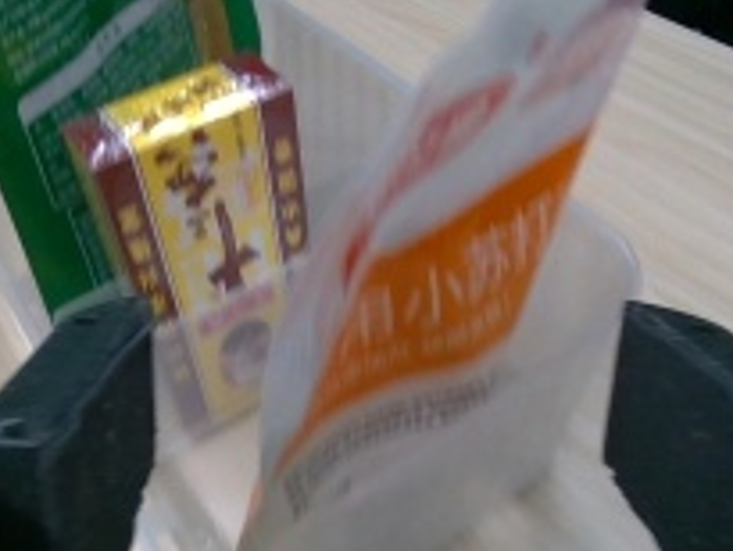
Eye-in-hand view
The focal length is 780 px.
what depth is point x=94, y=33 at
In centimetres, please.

Approximately 21.2 cm.

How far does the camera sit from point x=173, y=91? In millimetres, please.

Approximately 207 mm.

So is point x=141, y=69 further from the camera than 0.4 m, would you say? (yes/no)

No.

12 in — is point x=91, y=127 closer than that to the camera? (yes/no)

Yes.

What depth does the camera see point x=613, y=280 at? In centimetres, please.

Approximately 22.0 cm.

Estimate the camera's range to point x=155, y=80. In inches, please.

Approximately 9.7 in.

